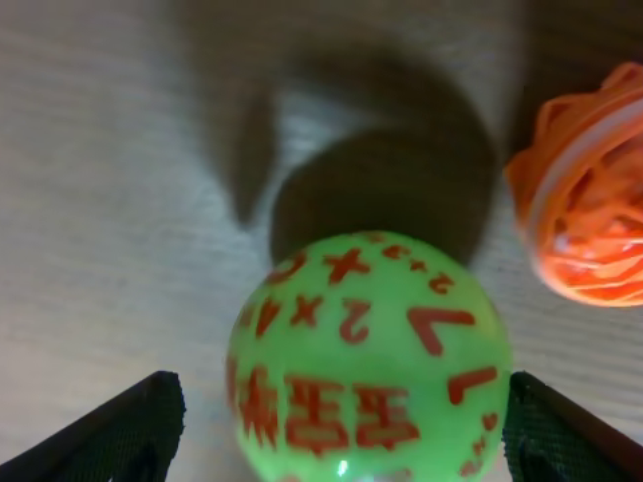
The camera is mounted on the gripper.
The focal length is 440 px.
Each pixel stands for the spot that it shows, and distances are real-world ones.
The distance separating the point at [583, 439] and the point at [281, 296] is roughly 5.9 centimetres.
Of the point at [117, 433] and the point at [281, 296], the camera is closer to the point at [117, 433].
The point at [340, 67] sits 9.6 centimetres from the camera.
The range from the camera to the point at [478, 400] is 8.3 centimetres.
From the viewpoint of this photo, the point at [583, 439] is 6.5 centimetres away.
